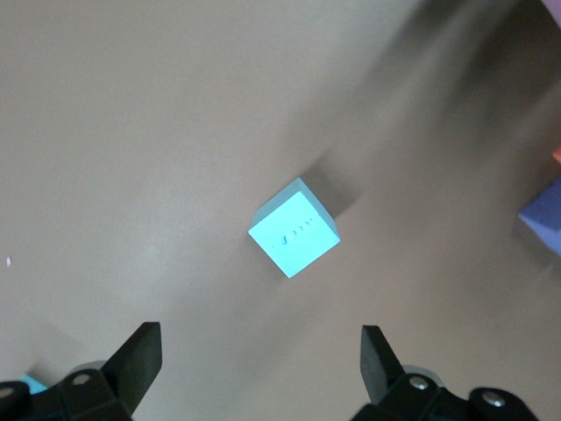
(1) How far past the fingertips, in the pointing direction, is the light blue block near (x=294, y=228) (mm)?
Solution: 138
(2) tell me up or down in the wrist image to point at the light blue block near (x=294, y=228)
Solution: up
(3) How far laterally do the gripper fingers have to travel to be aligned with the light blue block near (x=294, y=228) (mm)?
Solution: right by 20
